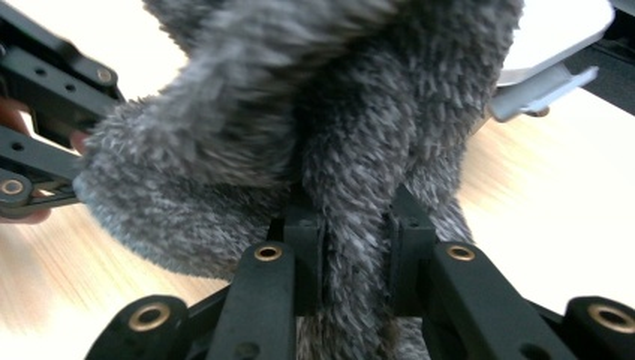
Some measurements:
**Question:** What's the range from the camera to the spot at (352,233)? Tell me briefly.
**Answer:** The spot at (352,233) is at a depth of 7.7 centimetres.

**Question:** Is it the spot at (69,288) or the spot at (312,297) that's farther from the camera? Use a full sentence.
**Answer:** Between the spot at (312,297) and the spot at (69,288), the one that lies farther from the camera is the spot at (69,288).

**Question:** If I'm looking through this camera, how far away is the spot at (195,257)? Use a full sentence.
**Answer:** The spot at (195,257) has a depth from the camera of 8.9 centimetres.

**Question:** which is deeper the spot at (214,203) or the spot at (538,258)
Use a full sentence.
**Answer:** Between the spot at (214,203) and the spot at (538,258), the more distant from the lens is the spot at (538,258).

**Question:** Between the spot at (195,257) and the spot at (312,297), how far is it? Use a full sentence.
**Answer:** As the crow flies, the spot at (312,297) to the spot at (195,257) is 3.6 centimetres.

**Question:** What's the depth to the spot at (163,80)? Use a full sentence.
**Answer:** Seen from the camera, the spot at (163,80) lies at a depth of 31.2 centimetres.

